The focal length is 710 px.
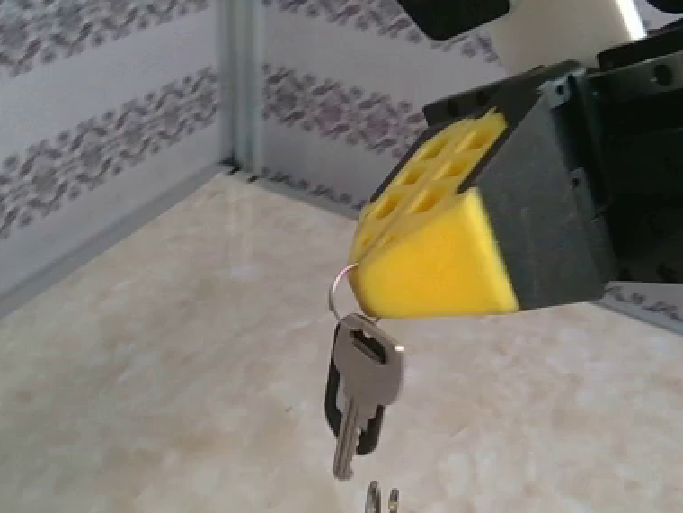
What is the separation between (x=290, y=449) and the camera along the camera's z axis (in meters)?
0.508

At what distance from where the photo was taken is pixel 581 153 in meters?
0.203

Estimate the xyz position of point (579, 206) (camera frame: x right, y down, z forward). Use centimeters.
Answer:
(6.5, -1.4, 19.4)

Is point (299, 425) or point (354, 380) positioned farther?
point (299, 425)

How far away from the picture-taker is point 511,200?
18.0 centimetres

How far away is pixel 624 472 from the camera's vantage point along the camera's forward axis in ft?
1.664

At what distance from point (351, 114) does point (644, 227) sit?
64.7cm

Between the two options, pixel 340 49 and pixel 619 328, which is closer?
pixel 619 328

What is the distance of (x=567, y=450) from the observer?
0.523 m

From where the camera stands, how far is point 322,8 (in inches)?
30.68

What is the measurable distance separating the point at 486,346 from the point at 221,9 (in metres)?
0.478

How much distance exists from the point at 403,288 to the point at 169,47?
0.650 meters

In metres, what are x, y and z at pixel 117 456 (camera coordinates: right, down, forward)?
(-0.157, 0.141, 0.492)

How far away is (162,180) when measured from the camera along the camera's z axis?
2.686 feet

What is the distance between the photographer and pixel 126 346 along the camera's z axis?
0.586m

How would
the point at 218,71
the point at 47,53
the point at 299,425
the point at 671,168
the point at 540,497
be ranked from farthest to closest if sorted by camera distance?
the point at 218,71 → the point at 47,53 → the point at 299,425 → the point at 540,497 → the point at 671,168

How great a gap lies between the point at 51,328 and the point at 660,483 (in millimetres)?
501
